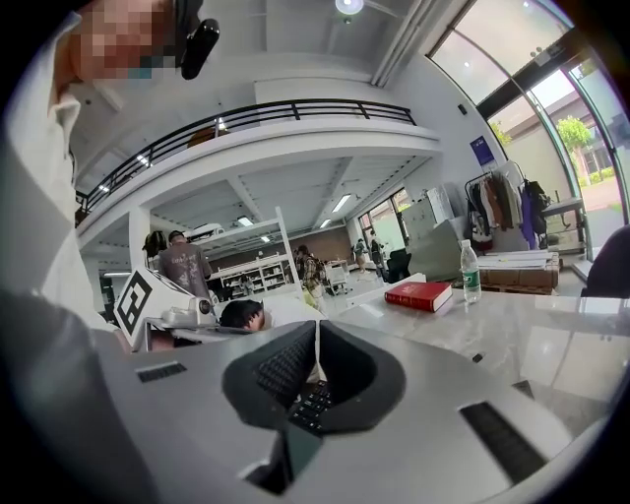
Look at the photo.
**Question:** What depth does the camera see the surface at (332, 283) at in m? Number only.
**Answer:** 4.38

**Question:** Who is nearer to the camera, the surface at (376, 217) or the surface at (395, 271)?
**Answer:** surface at (395, 271)

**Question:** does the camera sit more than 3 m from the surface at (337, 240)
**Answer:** Yes

